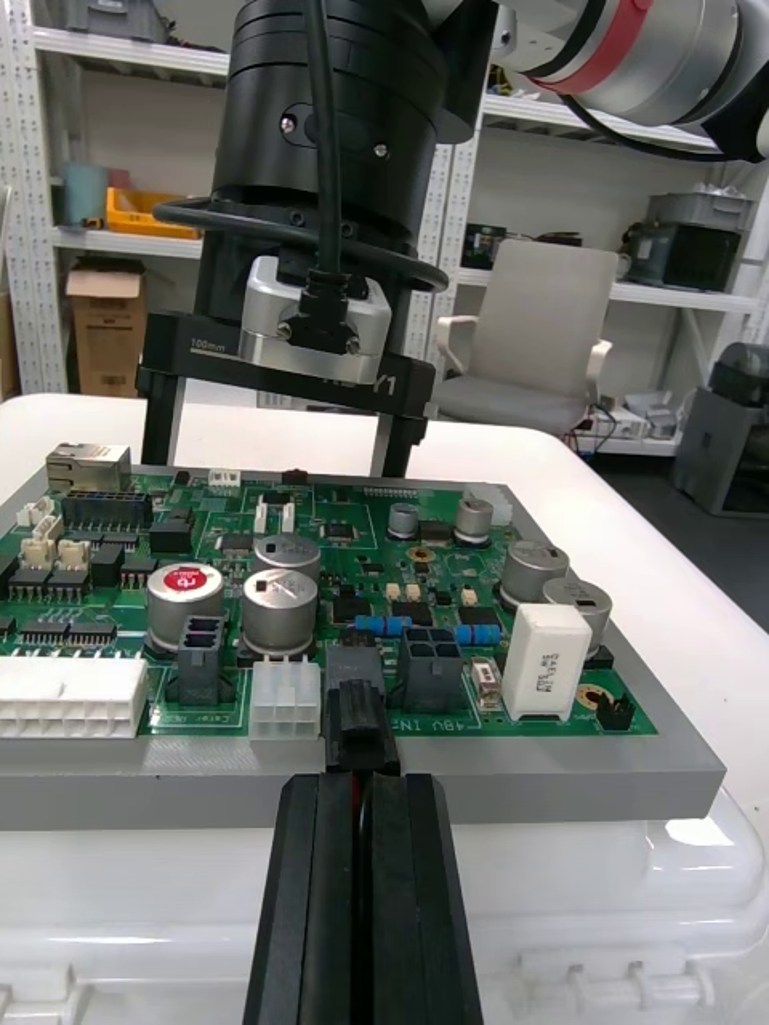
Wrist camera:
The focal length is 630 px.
Find the true width of the white header at pixel (x=287, y=700).
(1) 1.4 centimetres
(2) 2.5 centimetres
(3) 4.5 centimetres
(1)
Range to the harness plug at pixel (x=356, y=731)?
(1) 58.8 centimetres
(2) 10.9 centimetres
(3) 33.6 centimetres
(4) 19.2 centimetres
(2)
